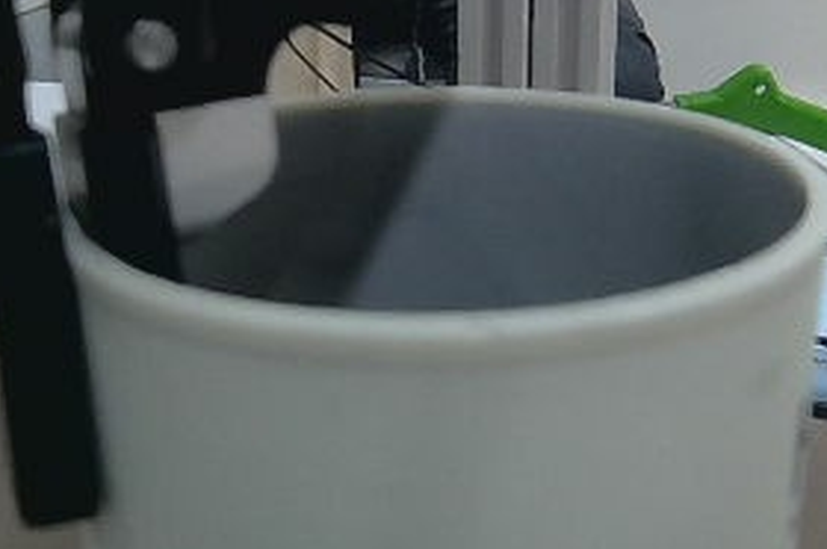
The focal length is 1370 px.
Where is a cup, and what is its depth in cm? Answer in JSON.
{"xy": [447, 535], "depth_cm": 11.3}
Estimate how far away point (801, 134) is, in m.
1.075
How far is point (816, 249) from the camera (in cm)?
12.3
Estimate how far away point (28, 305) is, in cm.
12.8
